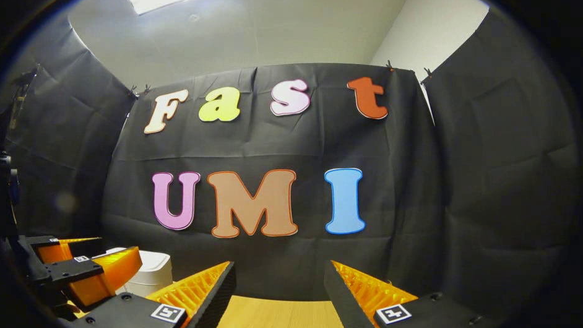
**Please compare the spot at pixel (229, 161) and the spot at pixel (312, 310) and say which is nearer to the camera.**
the spot at pixel (312, 310)

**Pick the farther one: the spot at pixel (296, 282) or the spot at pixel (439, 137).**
the spot at pixel (439, 137)

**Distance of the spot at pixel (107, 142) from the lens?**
86.4 cm

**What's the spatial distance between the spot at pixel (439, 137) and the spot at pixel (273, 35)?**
181.5 cm

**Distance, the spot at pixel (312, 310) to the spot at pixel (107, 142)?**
149.8 cm

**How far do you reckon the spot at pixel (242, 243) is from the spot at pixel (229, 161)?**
39.9 cm

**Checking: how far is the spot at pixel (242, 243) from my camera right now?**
74.0 cm

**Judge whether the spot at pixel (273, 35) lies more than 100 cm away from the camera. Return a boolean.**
true

